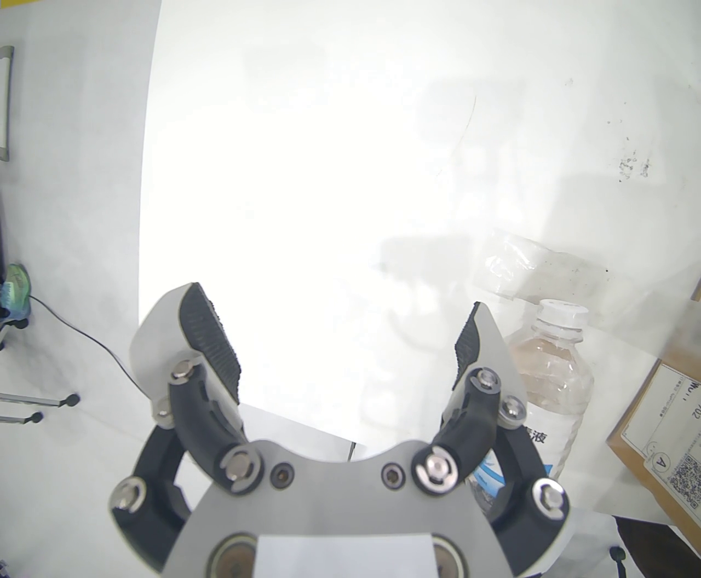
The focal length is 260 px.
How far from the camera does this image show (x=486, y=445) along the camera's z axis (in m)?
0.07

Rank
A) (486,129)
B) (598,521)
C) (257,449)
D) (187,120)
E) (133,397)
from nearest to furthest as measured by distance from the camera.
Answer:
(257,449), (486,129), (187,120), (598,521), (133,397)

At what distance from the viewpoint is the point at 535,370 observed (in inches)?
6.79

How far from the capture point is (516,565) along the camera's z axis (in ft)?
0.17

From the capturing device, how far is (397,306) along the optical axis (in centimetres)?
23.1

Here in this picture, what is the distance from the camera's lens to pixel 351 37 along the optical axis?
0.614 ft

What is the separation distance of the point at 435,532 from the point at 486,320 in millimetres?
87

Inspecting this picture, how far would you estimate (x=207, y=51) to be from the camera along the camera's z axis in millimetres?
209

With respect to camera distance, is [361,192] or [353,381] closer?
[361,192]

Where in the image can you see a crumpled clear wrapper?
[519, 263]

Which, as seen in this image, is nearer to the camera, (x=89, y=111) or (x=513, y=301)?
(x=513, y=301)

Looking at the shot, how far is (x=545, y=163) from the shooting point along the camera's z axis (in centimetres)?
18.3

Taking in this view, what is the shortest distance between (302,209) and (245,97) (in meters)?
0.10

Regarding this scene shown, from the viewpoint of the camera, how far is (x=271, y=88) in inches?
8.15

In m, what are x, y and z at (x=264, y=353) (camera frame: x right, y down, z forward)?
(-0.078, 0.064, 0.270)

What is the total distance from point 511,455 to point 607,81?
0.846ft

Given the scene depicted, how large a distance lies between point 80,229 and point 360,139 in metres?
1.39

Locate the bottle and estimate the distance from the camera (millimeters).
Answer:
[548,378], 167 millimeters

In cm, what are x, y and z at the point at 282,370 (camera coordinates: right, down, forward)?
(-6.0, 8.2, 27.1)
